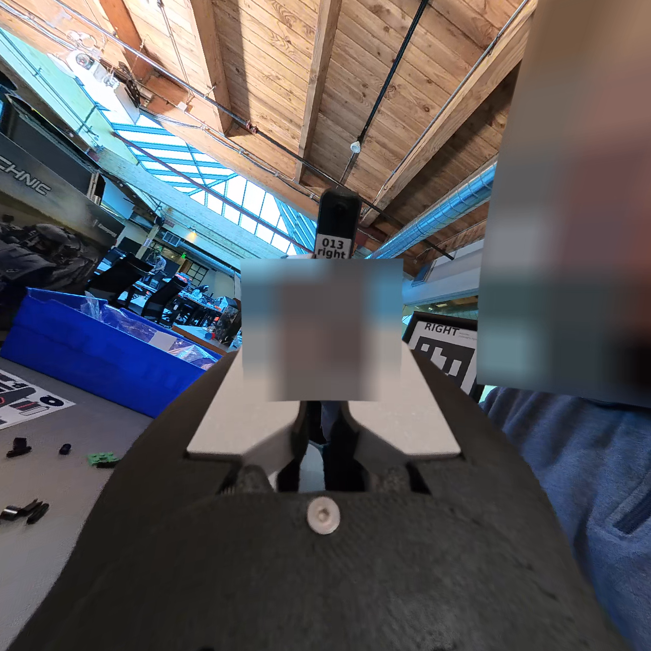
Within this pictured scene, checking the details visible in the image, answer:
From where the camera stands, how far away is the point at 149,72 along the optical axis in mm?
3744

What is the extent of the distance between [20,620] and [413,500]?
24.7 cm

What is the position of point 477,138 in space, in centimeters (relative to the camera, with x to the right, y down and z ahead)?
(143.1, -175.2, 256.4)

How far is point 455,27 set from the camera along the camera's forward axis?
1956 mm

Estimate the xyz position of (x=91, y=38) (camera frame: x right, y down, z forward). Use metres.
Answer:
(-2.932, -3.599, 3.421)

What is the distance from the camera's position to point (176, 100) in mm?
3850

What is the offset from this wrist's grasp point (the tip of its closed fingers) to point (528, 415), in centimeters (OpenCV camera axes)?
(22.9, 11.8, 15.7)

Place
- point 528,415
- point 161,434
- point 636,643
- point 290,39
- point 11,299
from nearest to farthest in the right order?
point 161,434 < point 636,643 < point 528,415 < point 11,299 < point 290,39

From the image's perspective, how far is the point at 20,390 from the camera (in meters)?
0.334

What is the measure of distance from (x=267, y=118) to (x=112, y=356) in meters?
4.399

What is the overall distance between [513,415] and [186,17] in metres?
4.577

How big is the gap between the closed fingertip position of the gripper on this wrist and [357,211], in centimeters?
17.8

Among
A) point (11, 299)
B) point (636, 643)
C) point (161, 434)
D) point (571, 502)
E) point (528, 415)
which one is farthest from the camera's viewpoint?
point (11, 299)

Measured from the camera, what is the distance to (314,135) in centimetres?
357.6

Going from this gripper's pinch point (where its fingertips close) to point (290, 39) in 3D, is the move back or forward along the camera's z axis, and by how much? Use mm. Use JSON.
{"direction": "forward", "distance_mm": 2452}

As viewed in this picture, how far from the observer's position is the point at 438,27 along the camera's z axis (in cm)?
200.2

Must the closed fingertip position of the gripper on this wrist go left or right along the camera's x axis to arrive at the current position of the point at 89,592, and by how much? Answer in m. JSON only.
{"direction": "left", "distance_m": 0.038}

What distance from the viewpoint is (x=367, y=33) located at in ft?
7.392

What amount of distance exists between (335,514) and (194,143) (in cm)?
524.7

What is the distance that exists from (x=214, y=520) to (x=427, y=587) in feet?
0.118

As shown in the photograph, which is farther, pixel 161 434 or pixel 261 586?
pixel 161 434

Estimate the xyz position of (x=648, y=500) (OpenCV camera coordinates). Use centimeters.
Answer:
(22.2, 12.0, 18.7)

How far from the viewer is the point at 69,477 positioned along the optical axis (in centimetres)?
25.2

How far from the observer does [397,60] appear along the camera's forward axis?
7.338 feet

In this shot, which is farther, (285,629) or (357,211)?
(357,211)

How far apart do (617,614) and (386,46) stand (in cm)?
329.0

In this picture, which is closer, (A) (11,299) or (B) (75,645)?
(B) (75,645)
